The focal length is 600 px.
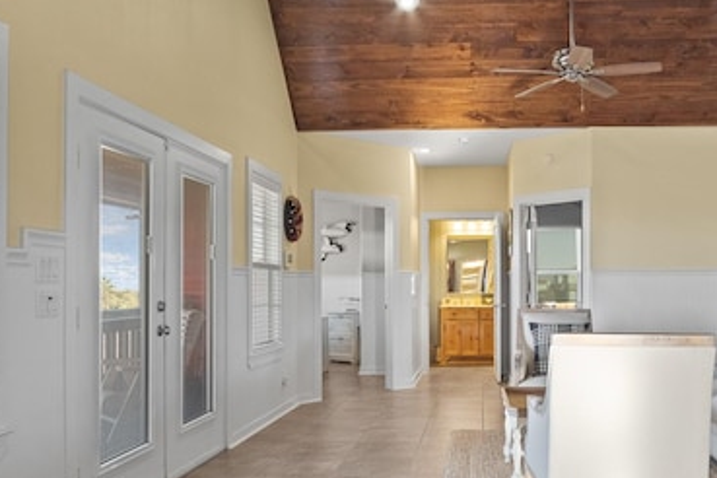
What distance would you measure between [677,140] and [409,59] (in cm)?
279

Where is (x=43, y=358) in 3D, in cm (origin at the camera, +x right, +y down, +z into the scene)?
(-130, 51, 273)

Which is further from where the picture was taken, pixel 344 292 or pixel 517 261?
pixel 344 292

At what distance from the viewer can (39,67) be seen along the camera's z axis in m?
2.83

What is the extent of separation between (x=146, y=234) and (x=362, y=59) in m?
2.93

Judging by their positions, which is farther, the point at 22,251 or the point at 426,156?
the point at 426,156

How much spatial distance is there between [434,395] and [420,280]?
1.70 metres

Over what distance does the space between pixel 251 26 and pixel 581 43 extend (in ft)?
9.20

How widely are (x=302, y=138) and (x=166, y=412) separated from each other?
11.3ft

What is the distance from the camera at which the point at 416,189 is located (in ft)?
24.9

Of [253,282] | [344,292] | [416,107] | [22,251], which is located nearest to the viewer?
[22,251]

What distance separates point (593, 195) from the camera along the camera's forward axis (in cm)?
585

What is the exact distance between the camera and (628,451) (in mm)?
2205

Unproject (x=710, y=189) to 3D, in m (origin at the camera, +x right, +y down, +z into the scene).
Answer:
(3.54, -0.51, 5.65)

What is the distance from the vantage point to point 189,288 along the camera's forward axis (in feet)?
13.5

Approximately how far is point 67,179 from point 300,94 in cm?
346

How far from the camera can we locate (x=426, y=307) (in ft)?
25.5

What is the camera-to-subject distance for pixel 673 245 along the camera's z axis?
224 inches

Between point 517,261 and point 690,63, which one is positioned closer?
point 690,63

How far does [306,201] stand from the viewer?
6361 mm

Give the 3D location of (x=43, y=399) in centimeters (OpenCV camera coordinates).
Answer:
(-130, 69, 272)

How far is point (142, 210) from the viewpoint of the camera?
360 centimetres

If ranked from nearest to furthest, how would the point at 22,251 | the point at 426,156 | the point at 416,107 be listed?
the point at 22,251
the point at 416,107
the point at 426,156
